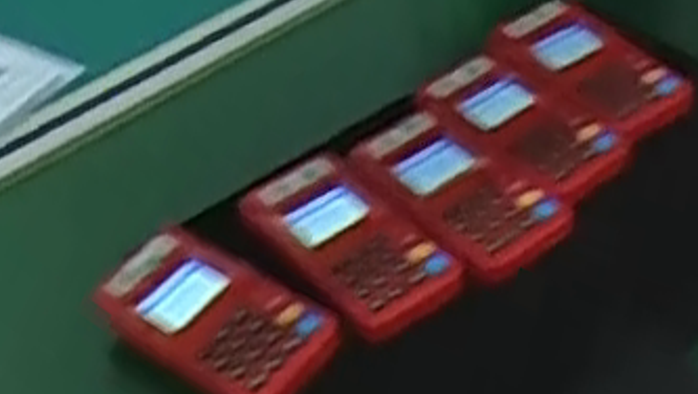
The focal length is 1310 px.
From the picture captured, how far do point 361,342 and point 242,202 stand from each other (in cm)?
12.7

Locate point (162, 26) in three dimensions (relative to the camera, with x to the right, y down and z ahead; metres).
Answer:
(-0.146, -0.134, 1.044)

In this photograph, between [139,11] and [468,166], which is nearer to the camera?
[468,166]

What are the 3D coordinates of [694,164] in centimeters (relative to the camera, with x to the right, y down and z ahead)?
(20.8, -2.0, 77.5)

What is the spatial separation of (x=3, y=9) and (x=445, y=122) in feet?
1.543

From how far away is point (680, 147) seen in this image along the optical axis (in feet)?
2.530

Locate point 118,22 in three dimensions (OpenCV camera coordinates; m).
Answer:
(-0.181, -0.138, 1.052)

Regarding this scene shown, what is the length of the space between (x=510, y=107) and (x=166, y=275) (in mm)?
216

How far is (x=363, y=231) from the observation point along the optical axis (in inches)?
28.34

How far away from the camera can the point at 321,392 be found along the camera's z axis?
2.081ft

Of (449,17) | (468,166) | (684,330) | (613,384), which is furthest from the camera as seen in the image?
(449,17)

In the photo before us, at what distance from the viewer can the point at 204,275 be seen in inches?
26.53

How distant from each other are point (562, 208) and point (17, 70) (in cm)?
37.9

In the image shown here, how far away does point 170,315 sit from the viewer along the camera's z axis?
654 mm

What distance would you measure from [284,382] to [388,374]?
49 millimetres

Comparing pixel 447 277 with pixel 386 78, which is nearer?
pixel 447 277

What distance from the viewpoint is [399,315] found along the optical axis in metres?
0.637

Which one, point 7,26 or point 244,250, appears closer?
point 244,250

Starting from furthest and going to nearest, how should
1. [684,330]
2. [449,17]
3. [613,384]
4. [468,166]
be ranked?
[449,17] → [468,166] → [684,330] → [613,384]

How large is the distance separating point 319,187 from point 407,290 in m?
0.090

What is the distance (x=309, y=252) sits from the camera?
680 millimetres

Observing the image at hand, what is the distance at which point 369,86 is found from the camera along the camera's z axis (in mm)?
1074

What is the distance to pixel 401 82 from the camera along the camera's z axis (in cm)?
108.6
